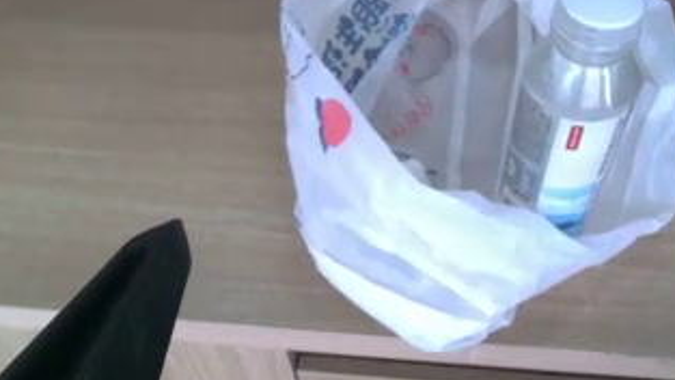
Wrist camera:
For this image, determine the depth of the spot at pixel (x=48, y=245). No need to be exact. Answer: 46 centimetres.
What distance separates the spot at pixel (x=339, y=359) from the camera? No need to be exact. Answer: 49 centimetres.
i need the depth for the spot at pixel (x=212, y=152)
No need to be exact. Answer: 50 centimetres.
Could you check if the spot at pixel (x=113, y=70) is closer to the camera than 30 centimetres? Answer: No.
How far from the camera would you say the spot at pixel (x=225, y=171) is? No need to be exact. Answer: 49 centimetres.
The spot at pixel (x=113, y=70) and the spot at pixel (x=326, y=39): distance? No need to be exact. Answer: 17 centimetres.
